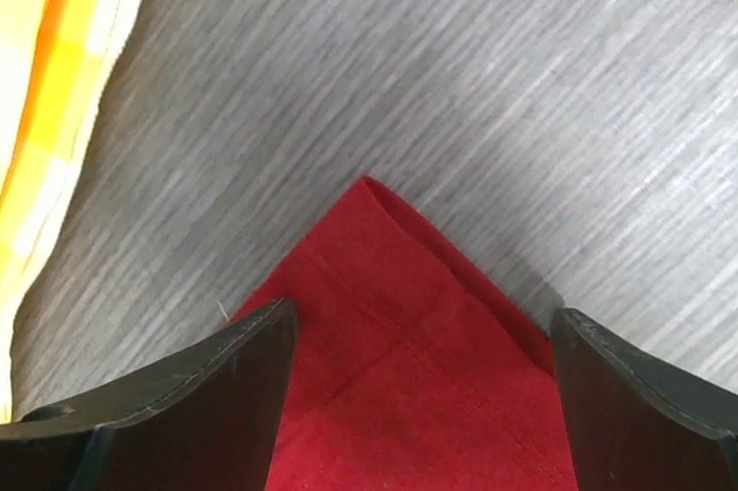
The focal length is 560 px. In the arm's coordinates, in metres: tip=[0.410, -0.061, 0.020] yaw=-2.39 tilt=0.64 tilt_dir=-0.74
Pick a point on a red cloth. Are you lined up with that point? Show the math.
Red cloth: pixel (421, 483)
Going straight down, the gripper lands at: (420, 322)
Gap right in the picture: about 0.000 m
Gap up in the picture: about -0.051 m
Picture right, in the arm's axes = (cos(yaw), sin(yaw)) = (cos(-2.39), sin(-2.39)) = (-0.731, -0.683)
Picture up, in the arm's axes = (-sin(yaw), cos(yaw)) = (0.683, -0.731)
Move = gap right * picture right + gap up * picture up = 0.000 * (-0.731, -0.683) + (-0.051) * (0.683, -0.731) = (-0.035, 0.037) m
Goal = tip + move = (0.410, -0.061) + (-0.035, 0.037) = (0.375, -0.024) m
Distance to move = sqrt((-0.035)^2 + 0.037^2) = 0.051 m
Lined up (within 0.02 m)? 0.051 >= 0.02, so no
